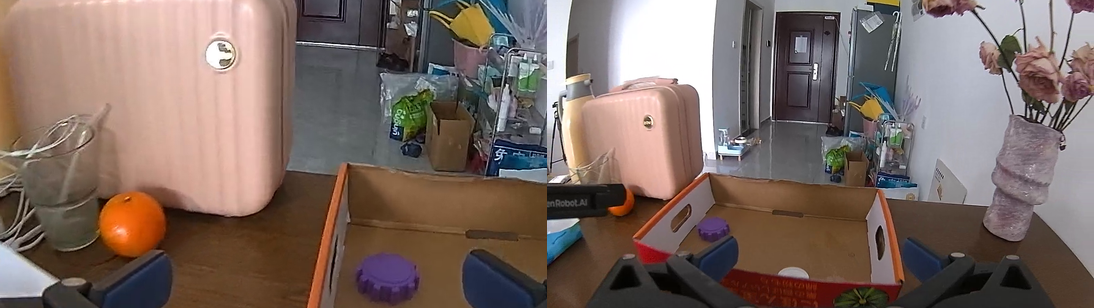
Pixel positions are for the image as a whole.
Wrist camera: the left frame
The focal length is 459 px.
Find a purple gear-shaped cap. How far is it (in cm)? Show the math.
Position in the image: (387, 277)
Opposite edges: (355, 272), (419, 285)
Size in pixels = √((419 - 355)² + (285 - 272)²) = 65 px
True size ≈ 5.4 cm
Distance from the camera = focal length × true size / size in pixels = 459 × 5.4 / 65 = 38.1 cm
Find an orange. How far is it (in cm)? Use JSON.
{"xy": [132, 224], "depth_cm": 37.6}
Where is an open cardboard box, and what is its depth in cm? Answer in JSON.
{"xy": [481, 206], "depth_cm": 43.6}
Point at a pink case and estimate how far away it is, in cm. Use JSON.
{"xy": [150, 90], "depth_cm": 39.6}
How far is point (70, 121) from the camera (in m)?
0.410
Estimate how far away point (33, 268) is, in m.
0.282
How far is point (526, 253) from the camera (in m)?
0.418
